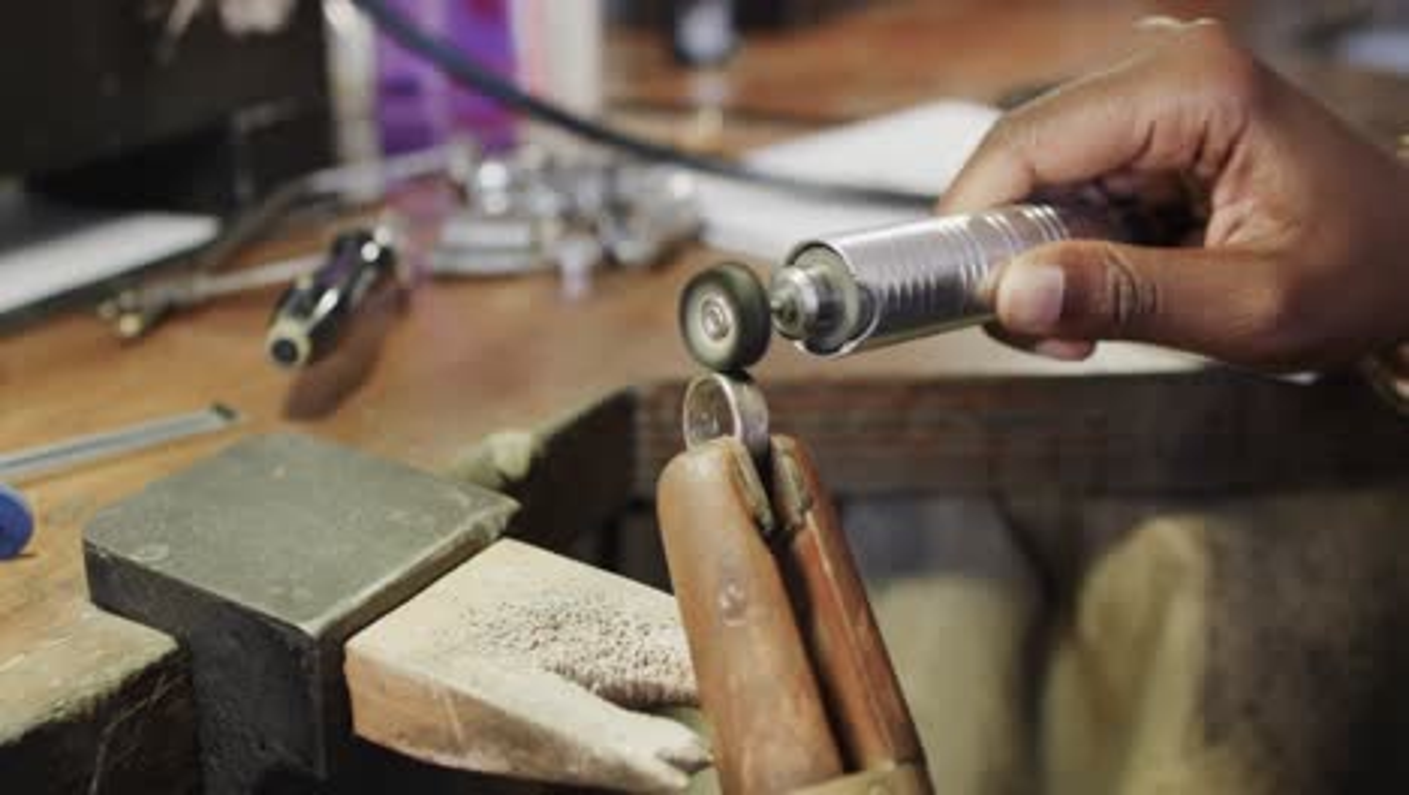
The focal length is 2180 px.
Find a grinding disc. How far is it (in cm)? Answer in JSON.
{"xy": [727, 317], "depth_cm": 46.3}
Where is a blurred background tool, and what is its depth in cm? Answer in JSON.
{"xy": [260, 224], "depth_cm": 77.3}
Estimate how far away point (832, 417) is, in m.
0.634
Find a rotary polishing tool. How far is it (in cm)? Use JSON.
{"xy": [886, 278], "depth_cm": 47.2}
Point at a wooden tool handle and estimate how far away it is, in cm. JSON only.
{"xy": [838, 621], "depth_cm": 44.6}
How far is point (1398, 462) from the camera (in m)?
0.663
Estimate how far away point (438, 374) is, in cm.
63.6
